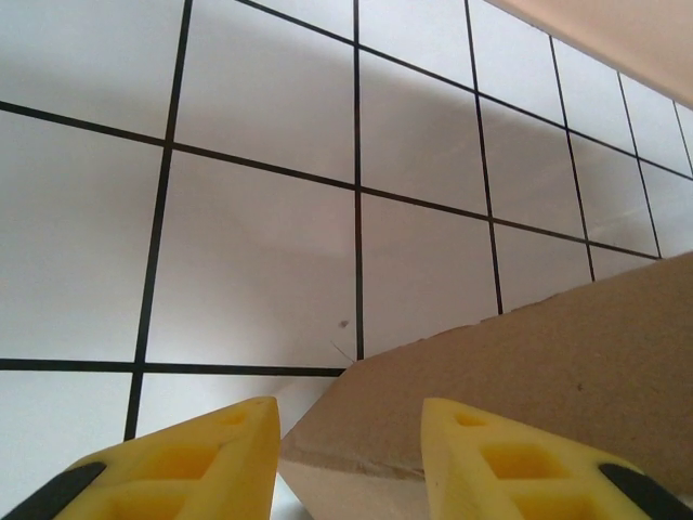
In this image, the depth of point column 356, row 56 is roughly 26.6 cm.
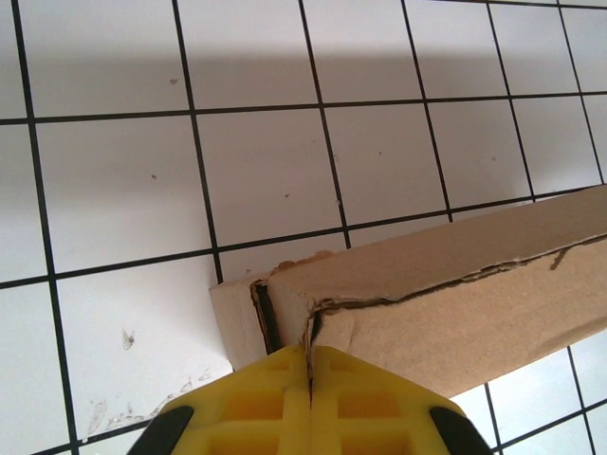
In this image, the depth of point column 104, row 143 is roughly 24.6 cm.
